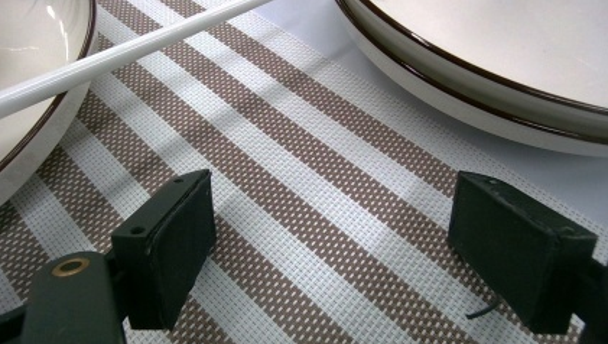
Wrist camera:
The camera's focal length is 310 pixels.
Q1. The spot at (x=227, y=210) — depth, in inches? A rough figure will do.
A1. Roughly 4 inches.

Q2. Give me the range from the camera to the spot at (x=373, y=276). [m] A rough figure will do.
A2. Somewhere near 0.09 meters.

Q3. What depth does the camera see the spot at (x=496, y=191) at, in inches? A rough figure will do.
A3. About 3 inches from the camera.

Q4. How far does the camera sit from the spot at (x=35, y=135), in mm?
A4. Roughly 82 millimeters.

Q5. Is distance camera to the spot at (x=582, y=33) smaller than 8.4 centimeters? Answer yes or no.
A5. no

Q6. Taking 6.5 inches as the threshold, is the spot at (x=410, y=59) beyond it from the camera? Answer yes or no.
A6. no

